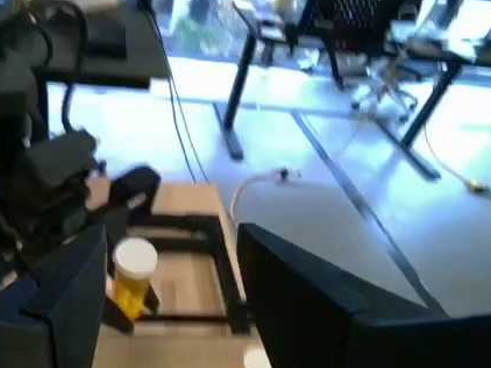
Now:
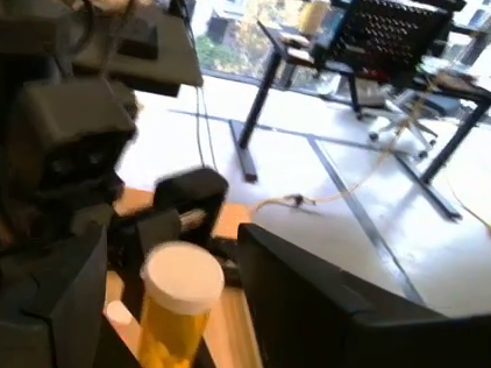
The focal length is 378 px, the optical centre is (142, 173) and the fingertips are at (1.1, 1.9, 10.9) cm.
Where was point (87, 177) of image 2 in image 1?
[66, 191]
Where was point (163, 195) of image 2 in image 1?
[117, 190]
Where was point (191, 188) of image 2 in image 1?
[134, 182]
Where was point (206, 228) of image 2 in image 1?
[147, 205]
